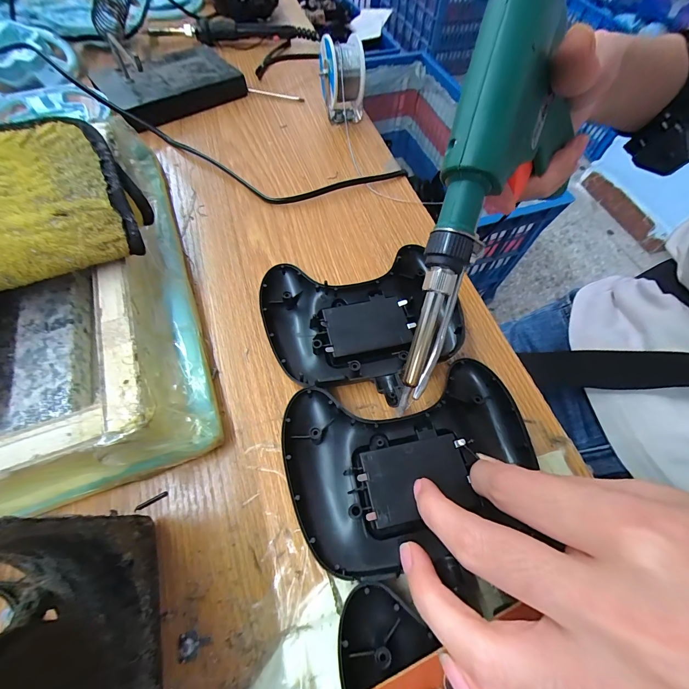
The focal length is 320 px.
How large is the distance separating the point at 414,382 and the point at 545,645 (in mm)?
89

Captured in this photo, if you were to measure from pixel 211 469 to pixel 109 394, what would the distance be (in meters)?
0.062

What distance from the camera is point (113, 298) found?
17.3 centimetres

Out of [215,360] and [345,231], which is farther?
[345,231]

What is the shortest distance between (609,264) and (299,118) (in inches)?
56.53

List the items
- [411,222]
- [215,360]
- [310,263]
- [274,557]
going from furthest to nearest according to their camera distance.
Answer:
[411,222] → [310,263] → [215,360] → [274,557]

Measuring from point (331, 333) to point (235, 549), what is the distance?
12.2 cm

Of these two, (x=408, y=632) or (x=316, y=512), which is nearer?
(x=408, y=632)

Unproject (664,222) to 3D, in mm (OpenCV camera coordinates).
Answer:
(1227, -466, 1246)

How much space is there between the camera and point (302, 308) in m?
0.217

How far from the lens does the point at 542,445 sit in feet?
0.601

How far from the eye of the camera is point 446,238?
0.440 feet

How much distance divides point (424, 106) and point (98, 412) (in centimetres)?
149.7

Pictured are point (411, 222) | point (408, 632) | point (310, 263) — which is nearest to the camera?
point (408, 632)

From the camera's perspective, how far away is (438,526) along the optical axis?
12.2cm

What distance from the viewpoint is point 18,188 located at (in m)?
0.190

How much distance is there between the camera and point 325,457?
173 mm

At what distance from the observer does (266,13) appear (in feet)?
1.451

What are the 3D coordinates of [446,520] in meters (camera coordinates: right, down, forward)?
(0.038, 0.065, 0.119)

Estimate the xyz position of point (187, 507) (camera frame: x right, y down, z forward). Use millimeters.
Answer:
(-80, 83, 165)

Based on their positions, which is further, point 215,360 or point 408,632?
point 215,360

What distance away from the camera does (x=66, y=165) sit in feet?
0.643

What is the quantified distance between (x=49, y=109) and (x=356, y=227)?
0.318 m
